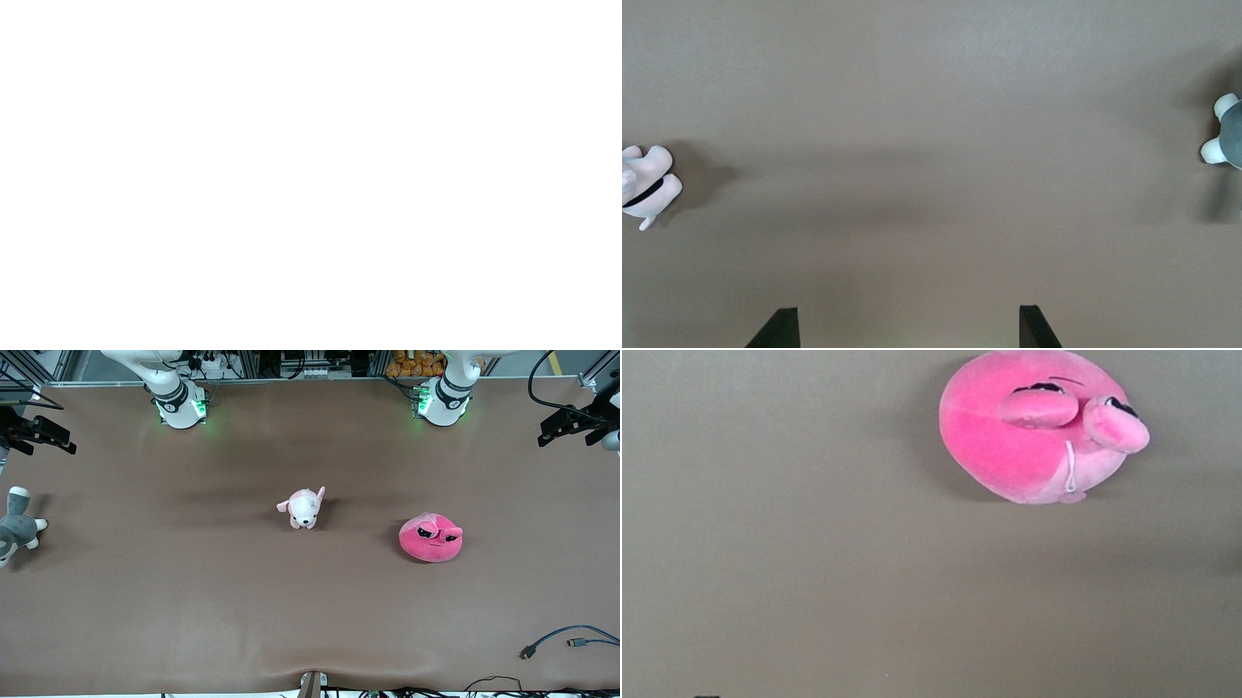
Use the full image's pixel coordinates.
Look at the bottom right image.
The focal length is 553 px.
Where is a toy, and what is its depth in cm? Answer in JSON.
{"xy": [1036, 425], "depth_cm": 45.1}
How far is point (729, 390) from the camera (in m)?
0.62
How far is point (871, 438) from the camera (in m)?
0.62
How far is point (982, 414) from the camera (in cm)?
50.0
